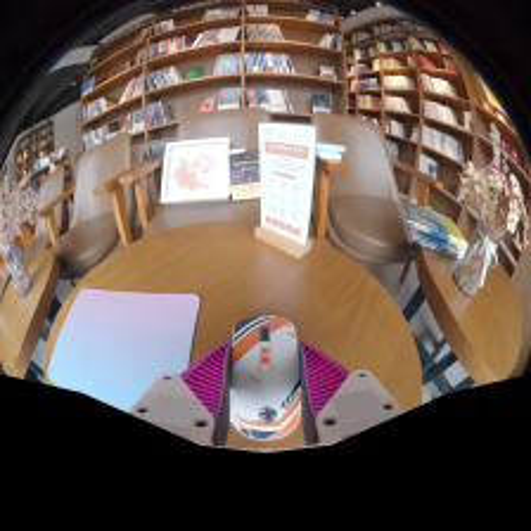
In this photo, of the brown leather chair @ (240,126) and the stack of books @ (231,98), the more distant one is the stack of books.
